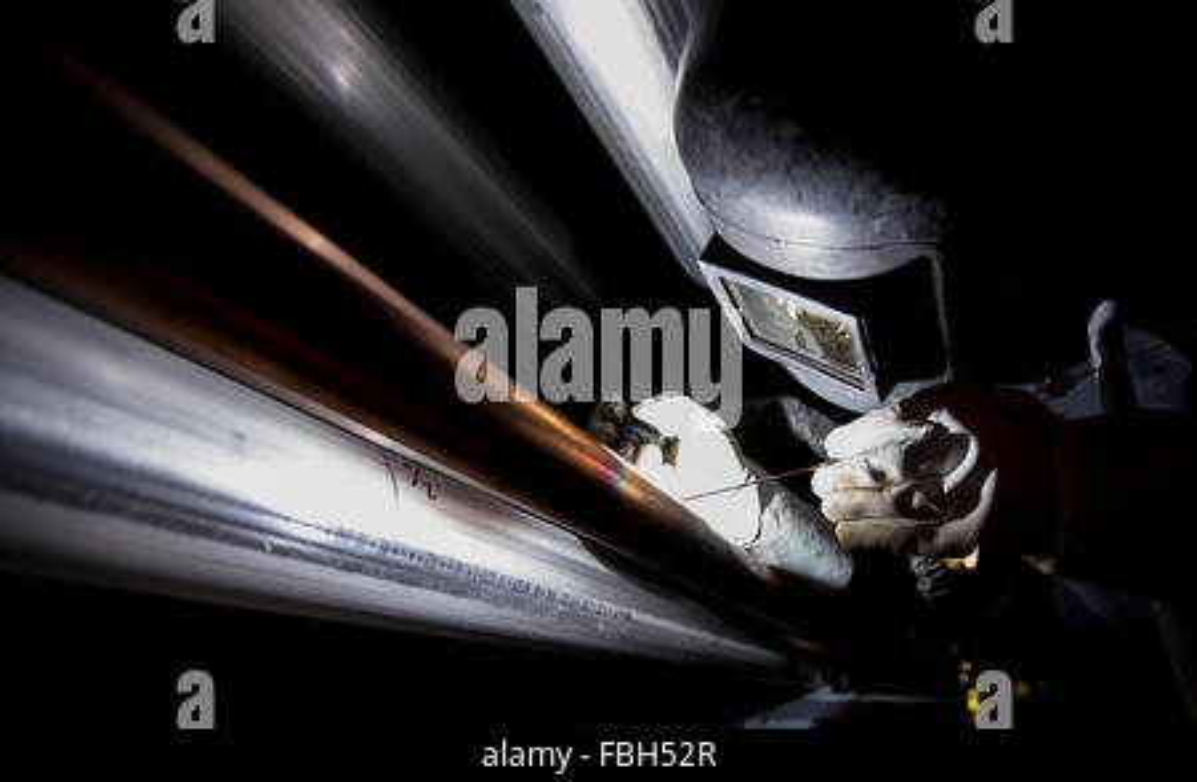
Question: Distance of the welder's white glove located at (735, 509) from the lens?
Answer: 715 mm

